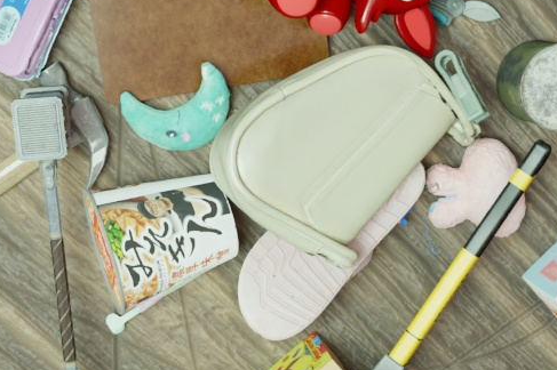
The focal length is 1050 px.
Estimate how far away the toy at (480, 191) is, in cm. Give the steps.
Edges: (428, 210), (525, 210)
Real size ≈ 10.2 cm
Size in pixels = 525 − 428 = 97 px
Depth = focal length × real size ÷ size in pixels = 1050 × 10.2 ÷ 97 = 110.4 cm
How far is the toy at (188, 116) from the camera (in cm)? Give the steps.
Edges: (130, 127), (229, 89)
Real size ≈ 10.4 cm
Size in pixels = √((229 − 130)² + (127 − 89)²) = 106 px
Depth = focal length × real size ÷ size in pixels = 1050 × 10.4 ÷ 106 = 103.0 cm
